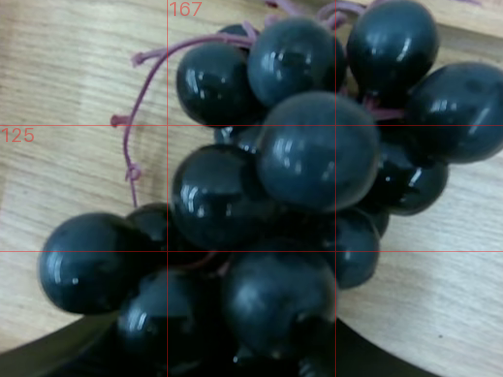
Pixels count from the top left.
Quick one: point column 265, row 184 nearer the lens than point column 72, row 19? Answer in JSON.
{"answer": true}
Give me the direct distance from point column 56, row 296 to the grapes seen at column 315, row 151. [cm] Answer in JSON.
{"answer_cm": 5.9}
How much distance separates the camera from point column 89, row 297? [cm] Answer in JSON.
{"answer_cm": 7.7}
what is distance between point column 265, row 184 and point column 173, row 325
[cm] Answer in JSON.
{"answer_cm": 3.3}
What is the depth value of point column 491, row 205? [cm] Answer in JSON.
{"answer_cm": 11.3}
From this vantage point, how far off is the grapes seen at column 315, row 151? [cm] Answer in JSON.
{"answer_cm": 6.3}
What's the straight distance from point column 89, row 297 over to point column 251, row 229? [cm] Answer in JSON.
{"answer_cm": 3.6}
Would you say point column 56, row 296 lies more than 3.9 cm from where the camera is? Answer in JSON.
{"answer": true}
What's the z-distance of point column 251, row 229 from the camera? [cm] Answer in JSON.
{"answer_cm": 7.4}
